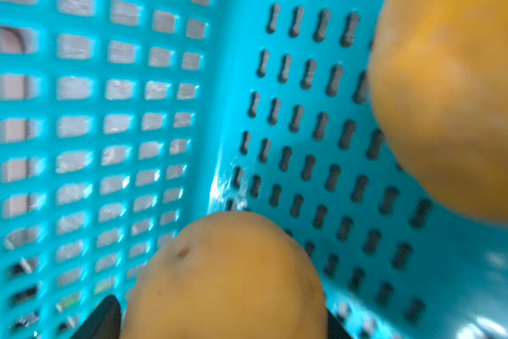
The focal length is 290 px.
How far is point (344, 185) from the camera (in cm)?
9.8
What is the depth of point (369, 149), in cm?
9.3
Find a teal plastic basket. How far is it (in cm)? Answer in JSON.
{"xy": [181, 58], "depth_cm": 10.5}
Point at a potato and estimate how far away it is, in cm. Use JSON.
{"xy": [223, 335], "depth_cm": 6.4}
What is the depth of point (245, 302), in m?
0.07
